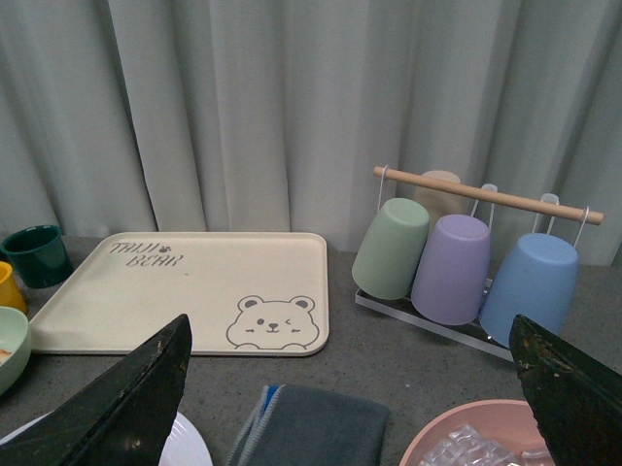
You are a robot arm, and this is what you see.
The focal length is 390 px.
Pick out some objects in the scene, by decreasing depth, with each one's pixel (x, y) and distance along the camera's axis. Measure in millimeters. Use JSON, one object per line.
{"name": "cream bear tray", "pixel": [263, 294], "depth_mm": 555}
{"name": "dark green mug", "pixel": [38, 253], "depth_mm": 547}
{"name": "yellow mug", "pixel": [11, 295], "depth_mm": 498}
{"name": "cup drying rack", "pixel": [472, 334], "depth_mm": 472}
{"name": "light green cup", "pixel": [385, 265], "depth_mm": 447}
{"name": "light green bowl", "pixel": [15, 327], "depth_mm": 446}
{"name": "purple cup", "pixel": [449, 284], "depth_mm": 408}
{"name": "blue cup", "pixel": [536, 281], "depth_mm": 362}
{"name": "dark gray cloth", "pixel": [293, 425], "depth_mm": 361}

